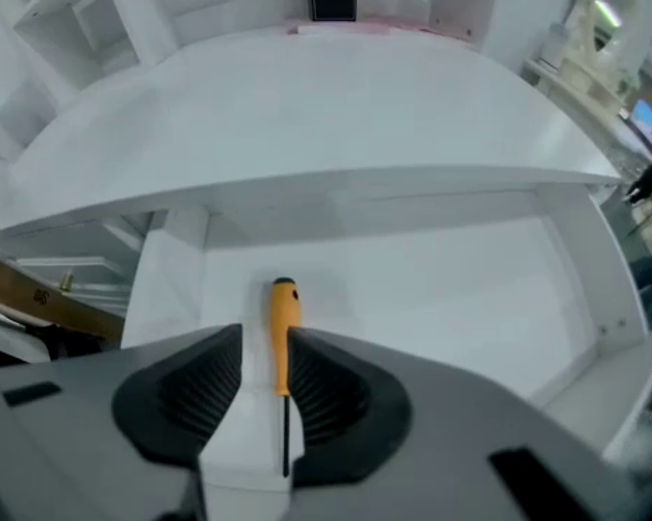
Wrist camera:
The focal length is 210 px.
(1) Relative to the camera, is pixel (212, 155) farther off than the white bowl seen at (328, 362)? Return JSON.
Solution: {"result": null}
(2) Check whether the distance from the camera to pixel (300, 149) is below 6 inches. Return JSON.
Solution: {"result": true}
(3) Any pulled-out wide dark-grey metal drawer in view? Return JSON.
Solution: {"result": false}
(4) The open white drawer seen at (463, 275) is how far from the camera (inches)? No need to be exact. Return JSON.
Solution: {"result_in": 9}
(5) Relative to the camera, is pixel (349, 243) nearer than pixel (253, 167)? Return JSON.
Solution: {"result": false}
